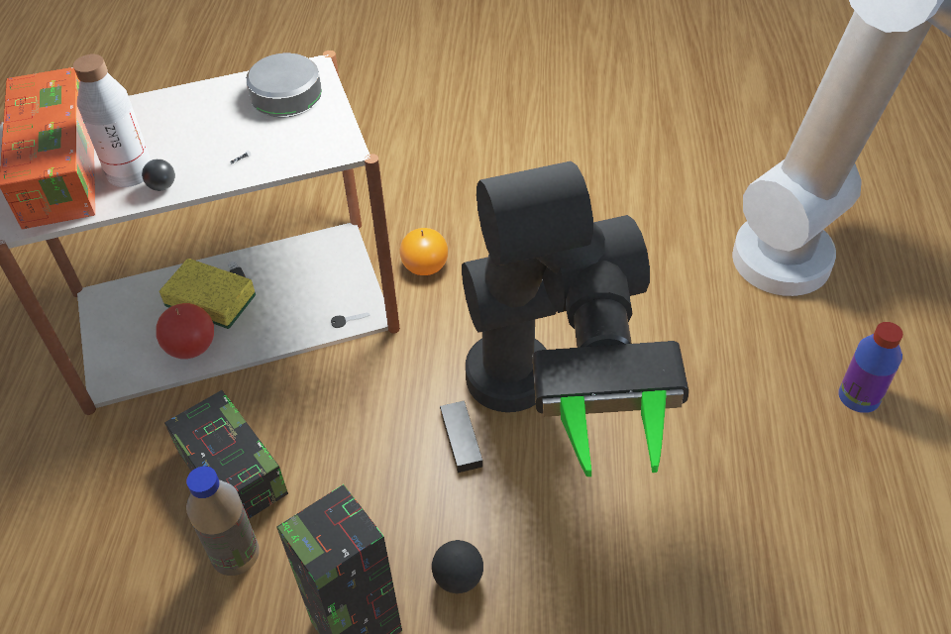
Work out how far the can at column 283, row 84 is from the camera's viewpoint. Give it in m. Just the number.
1.137
Work out how far the spot at pixel column 486, row 325 is from the camera's viewpoint. Give it in m. Just the number.
1.112
Work out how far the key at column 343, row 320 is from the camera's viewpoint. Give it in m. Just the number.
1.328
Work out how far the ball at column 158, row 174 is from the camera's viewpoint. Give it in m. Just the number.
1.051
Work out how far the spot at pixel column 668, row 69 is from the camera's viewpoint. Give it in m. Just the number.
1.690
Work out how far the spot at pixel column 872, row 459 is from the camera's viewpoint. Give it in m. Just the number.
1.182
does the spot at pixel column 680, row 202 exceed 3.5 m in distance from the camera
(yes/no)
no
